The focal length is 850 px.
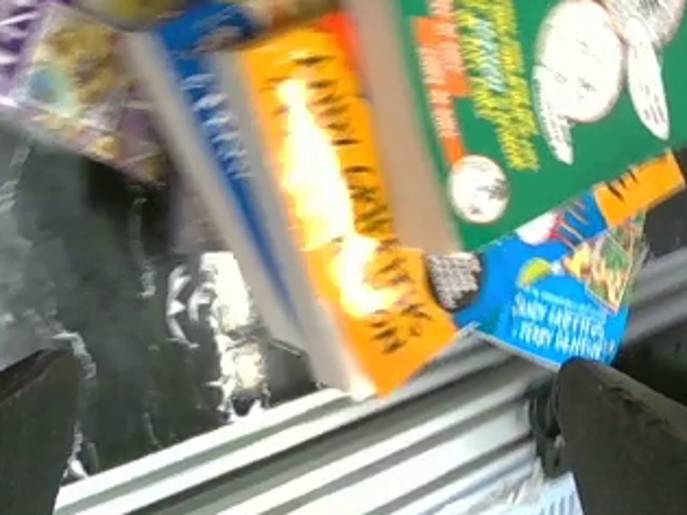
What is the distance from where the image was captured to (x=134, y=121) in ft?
1.098

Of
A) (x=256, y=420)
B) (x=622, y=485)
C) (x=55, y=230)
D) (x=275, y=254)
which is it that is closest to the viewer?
(x=622, y=485)

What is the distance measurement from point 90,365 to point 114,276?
4.0cm

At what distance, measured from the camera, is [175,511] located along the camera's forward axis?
1.336 feet

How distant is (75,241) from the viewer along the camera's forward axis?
1.151ft

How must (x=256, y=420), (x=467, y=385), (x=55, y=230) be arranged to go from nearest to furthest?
1. (x=55, y=230)
2. (x=256, y=420)
3. (x=467, y=385)

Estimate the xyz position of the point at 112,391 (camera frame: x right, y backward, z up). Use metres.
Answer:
(-0.103, -0.374, -0.059)

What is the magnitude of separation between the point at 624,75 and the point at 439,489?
0.290 metres

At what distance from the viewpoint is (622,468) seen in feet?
0.393

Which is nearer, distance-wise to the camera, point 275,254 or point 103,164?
point 275,254

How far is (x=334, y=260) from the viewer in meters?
0.295

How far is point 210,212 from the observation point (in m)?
0.302

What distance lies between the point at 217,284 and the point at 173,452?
8.2cm

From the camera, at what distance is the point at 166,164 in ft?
1.134

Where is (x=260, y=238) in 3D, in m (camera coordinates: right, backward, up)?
(-0.029, -0.301, 0.007)

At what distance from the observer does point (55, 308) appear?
0.351 meters

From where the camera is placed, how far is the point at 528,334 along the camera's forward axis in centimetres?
47.2

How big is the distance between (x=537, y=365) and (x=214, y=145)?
34.1 cm

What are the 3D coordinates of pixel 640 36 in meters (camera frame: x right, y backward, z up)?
(0.115, -0.331, 0.086)

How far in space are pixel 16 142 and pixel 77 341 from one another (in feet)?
0.286

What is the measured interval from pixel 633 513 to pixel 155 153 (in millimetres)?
267
